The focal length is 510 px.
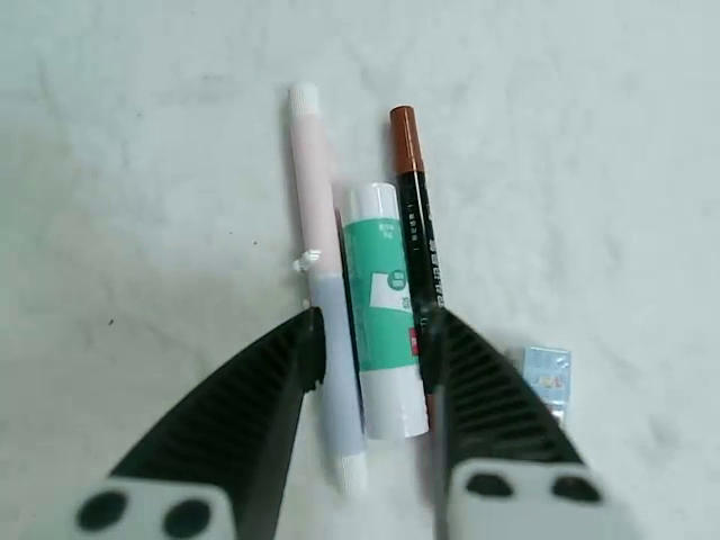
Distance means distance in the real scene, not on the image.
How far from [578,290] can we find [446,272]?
0.159 feet

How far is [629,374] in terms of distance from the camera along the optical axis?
0.180 metres

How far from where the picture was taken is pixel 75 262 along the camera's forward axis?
181 millimetres

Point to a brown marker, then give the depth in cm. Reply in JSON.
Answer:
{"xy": [411, 203], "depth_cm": 18.0}

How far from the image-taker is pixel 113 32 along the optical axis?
197mm

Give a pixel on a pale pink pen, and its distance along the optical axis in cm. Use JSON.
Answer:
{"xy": [313, 214], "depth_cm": 18.2}

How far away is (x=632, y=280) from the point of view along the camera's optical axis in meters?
0.186

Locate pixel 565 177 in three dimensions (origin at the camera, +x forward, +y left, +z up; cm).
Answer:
(19.2, -7.3, 3.5)

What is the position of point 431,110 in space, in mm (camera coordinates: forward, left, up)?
(195, -23, 61)

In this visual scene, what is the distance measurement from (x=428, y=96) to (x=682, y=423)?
15.0 cm

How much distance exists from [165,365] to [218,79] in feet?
0.355

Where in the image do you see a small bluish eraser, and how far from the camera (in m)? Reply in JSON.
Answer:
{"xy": [547, 380], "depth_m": 0.167}

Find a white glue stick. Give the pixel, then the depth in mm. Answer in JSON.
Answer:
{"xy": [383, 304], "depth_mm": 167}

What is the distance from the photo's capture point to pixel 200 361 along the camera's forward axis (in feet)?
0.579

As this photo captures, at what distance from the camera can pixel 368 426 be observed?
6.71 inches

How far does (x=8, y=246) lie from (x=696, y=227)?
0.823ft

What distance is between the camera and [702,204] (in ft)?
0.629

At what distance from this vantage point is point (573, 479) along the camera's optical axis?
0.262 ft
